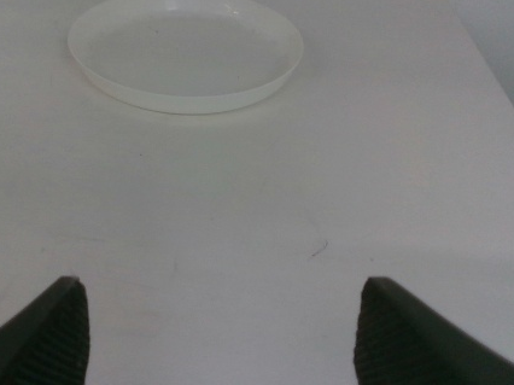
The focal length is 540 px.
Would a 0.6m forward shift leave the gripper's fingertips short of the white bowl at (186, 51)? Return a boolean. False
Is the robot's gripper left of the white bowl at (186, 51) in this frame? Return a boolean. False
